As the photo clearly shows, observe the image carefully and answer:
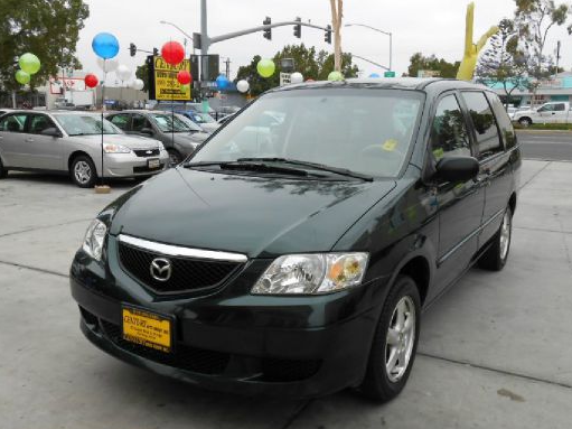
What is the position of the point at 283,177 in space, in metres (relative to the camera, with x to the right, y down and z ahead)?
(-0.01, -0.21, 3.36)

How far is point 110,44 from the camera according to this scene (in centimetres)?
1189

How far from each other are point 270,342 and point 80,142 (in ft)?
31.1

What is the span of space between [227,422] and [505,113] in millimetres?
4218

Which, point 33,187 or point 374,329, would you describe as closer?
point 374,329

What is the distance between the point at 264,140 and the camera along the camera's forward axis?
3965mm

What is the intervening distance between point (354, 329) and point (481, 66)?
4605cm

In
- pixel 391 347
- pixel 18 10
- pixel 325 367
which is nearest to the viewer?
pixel 325 367

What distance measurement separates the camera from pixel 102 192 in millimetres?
10229

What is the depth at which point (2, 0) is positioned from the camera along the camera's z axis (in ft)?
93.1

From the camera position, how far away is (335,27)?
25.1 m

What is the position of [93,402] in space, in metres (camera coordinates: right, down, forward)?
(-0.99, 0.96, 3.01)

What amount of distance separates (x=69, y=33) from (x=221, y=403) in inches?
1305

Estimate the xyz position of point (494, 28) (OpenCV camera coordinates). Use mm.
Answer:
(7476, -6671, 21442)

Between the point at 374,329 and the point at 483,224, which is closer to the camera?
the point at 374,329

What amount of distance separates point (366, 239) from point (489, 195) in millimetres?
2269

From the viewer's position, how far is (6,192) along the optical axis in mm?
10257

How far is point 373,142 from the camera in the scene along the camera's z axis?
3.57 metres

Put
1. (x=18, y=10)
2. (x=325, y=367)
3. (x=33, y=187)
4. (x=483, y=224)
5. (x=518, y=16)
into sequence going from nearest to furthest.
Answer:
1. (x=325, y=367)
2. (x=483, y=224)
3. (x=33, y=187)
4. (x=18, y=10)
5. (x=518, y=16)

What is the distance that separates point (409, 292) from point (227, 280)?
102 cm

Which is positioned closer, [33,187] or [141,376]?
[141,376]

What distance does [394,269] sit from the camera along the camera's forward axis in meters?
2.83

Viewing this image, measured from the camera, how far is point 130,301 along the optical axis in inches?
107
